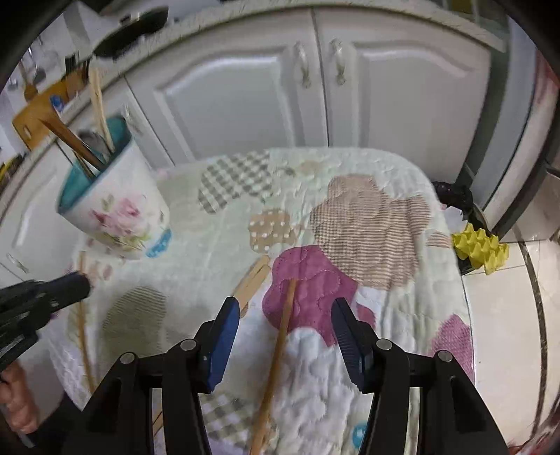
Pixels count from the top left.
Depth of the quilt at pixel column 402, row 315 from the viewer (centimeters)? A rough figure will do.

I'd estimate 14 centimeters.

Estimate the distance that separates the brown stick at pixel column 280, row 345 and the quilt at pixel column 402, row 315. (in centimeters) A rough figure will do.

Close to 9 centimeters.

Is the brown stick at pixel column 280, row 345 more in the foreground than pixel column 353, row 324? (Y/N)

N.

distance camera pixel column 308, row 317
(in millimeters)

About 154 millimeters.

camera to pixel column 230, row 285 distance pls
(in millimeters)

The camera is 181 millimeters from pixel column 230, row 285.

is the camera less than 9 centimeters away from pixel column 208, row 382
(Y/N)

Y.

